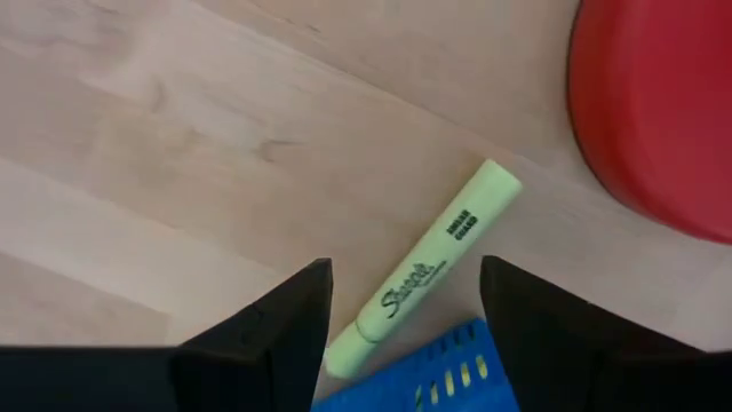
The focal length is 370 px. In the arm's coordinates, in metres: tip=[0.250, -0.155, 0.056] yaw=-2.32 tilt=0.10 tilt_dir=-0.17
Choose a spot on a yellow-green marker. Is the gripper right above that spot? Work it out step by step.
Yellow-green marker: at (427, 275)
Spot straight below the gripper: (398, 225)
Offset right in the picture ≈ 0.012 m
Offset up in the picture ≈ -0.017 m
Picture right, in the arm's axes = (cos(yaw), sin(yaw)) = (cos(-2.32), sin(-2.32)) = (-0.681, -0.732)
Picture up, in the arm's axes = (-sin(yaw), cos(yaw)) = (0.732, -0.681)
Move = offset right × picture right + offset up × picture up = 0.012 × (-0.681, -0.732) + (-0.017) × (0.732, -0.681) = (-0.021, 0.003) m
Goal = tip + move = (0.250, -0.155) + (-0.021, 0.003) = (0.229, -0.152) m
Length of the move = √((-0.021)² + 0.003²) = 0.021 m
Lined up (within 0.02 m)? 0.021 ≥ 0.02, so no
